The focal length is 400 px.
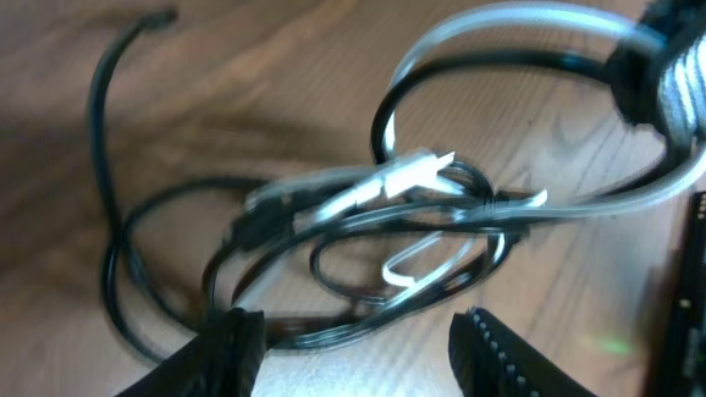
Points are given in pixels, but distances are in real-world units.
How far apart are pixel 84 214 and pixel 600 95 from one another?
0.442 m

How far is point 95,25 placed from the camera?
0.193 m

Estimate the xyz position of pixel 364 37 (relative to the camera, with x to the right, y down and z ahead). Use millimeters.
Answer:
(8, -110, 269)

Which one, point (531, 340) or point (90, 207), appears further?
point (531, 340)

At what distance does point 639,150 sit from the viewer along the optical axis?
0.404 m

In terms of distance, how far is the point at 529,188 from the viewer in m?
0.314

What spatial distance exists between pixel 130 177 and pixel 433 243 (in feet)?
0.580

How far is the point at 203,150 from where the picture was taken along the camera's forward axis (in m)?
0.205

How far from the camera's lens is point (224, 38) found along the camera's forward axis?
0.222 m

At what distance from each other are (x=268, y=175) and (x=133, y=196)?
0.215 feet

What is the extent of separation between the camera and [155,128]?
197 millimetres

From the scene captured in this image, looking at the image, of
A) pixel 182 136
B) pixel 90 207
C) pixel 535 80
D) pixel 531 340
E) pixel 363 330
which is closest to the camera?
pixel 90 207

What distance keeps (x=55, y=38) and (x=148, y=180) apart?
0.078 m

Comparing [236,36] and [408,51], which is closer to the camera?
[236,36]

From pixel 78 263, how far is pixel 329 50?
0.180 meters

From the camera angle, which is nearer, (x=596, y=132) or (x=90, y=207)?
(x=90, y=207)

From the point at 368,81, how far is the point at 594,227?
238mm

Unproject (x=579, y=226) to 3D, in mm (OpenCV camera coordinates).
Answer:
(192, 24, 332)

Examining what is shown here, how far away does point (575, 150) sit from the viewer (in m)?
0.353

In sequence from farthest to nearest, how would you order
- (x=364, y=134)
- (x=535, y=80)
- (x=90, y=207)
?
(x=535, y=80), (x=364, y=134), (x=90, y=207)

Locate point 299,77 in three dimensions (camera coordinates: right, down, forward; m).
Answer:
(-0.032, -0.073, 0.239)

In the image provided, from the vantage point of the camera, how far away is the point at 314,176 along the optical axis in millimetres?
230

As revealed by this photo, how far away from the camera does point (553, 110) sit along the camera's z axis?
0.351m
